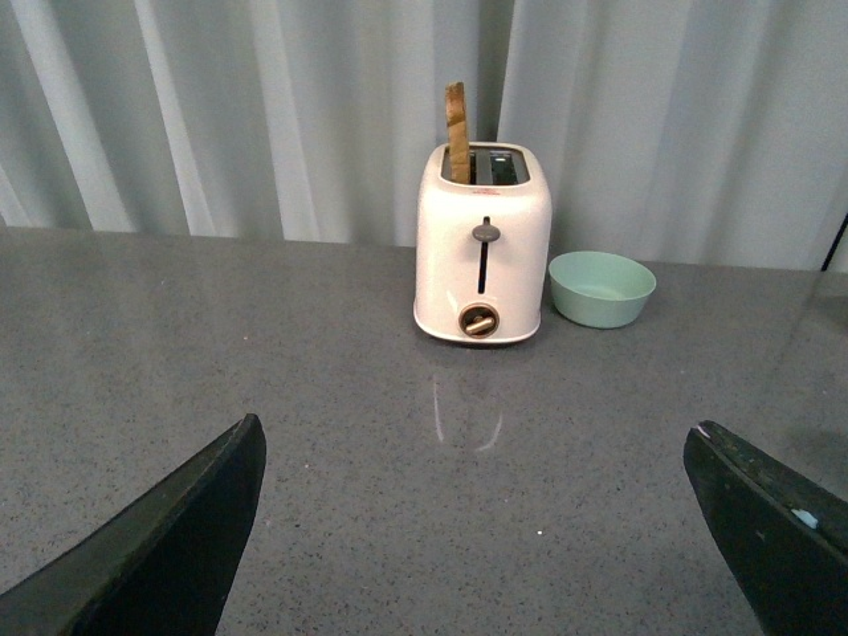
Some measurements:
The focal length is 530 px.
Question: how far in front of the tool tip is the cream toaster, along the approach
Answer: around 35.7 centimeters

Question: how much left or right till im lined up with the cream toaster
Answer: right by 4.4 centimeters

